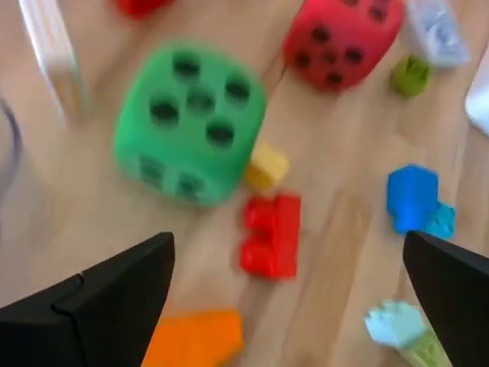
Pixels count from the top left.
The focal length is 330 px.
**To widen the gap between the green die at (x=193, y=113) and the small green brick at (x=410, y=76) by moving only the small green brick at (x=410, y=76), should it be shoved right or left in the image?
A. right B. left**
A.

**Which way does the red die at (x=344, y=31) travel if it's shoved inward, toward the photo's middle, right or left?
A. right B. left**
B.

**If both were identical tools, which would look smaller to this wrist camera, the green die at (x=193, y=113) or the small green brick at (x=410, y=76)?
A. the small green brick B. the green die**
A.

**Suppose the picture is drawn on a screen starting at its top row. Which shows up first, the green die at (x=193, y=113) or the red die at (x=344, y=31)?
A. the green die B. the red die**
B.

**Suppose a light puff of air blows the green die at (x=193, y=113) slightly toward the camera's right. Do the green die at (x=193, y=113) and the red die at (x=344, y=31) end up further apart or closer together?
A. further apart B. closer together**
B.

